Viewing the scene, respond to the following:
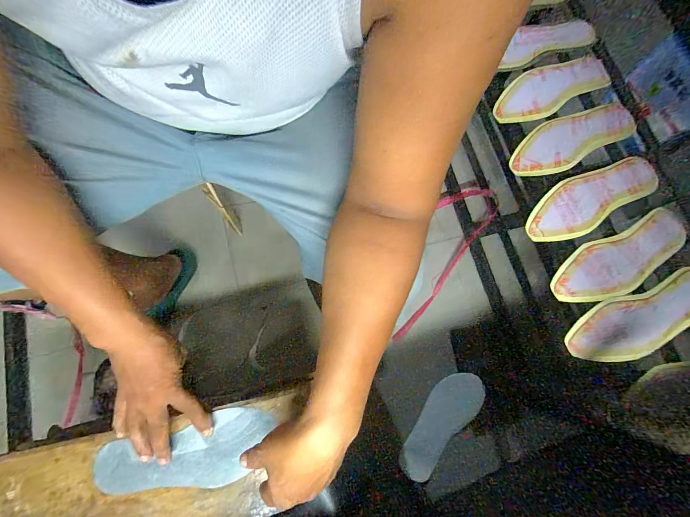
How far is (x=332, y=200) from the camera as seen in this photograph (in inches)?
14.91

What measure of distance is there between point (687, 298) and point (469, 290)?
0.417 meters

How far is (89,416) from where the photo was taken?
79.3 centimetres

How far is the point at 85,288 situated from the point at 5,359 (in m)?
0.727

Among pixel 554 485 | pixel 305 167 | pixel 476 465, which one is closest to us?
pixel 305 167

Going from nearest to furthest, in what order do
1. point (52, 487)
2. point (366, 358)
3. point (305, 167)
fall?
point (366, 358)
point (305, 167)
point (52, 487)

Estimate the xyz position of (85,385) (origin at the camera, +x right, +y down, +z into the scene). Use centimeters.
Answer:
(-64.1, 31.3, 81.2)

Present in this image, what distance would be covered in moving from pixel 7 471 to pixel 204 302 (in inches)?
18.91

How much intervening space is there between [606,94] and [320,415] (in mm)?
779

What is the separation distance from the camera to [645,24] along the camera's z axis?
0.536 meters

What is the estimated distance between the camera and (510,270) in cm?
86.2

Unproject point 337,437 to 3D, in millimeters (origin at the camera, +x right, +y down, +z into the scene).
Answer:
(-7, 165, 303)

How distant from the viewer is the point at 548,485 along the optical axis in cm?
60.9

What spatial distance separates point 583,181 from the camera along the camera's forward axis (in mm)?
588

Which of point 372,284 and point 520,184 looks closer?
point 372,284

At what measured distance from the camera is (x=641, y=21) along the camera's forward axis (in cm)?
53.5

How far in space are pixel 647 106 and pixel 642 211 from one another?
0.223 meters

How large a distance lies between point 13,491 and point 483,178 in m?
1.103

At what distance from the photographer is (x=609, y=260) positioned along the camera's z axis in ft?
1.830

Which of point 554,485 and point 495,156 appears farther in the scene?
point 495,156

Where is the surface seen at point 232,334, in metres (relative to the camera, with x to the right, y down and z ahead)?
(-0.302, 0.205, 0.883)

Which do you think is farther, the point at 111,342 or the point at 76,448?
the point at 76,448

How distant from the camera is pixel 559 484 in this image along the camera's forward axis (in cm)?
61.0
